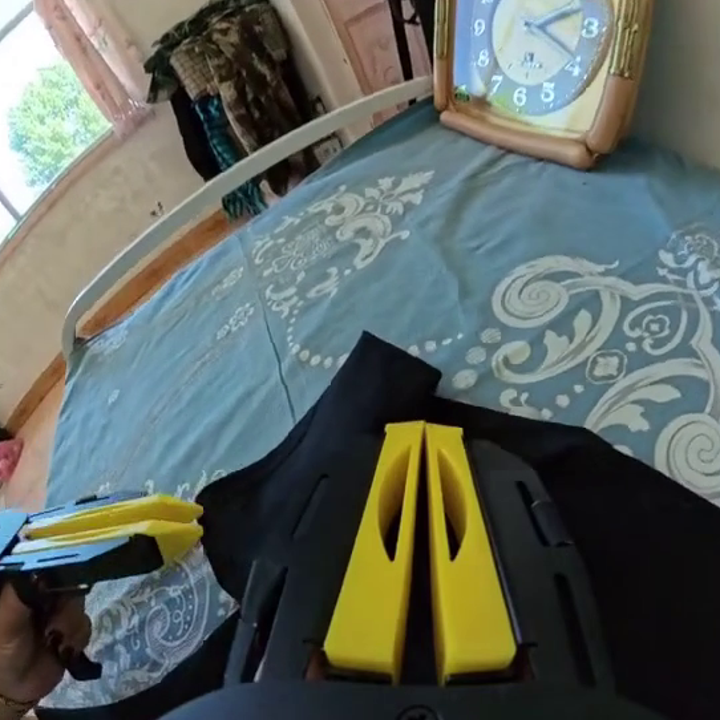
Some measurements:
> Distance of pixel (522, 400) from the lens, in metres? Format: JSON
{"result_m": 0.230}
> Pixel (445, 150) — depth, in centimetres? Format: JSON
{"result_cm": 54.4}
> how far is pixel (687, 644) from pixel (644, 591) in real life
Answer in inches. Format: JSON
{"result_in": 1.5}
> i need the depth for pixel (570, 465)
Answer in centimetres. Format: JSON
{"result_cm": 18.0}
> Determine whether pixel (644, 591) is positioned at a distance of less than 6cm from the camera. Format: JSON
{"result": false}
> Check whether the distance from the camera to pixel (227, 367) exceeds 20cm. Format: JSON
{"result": true}
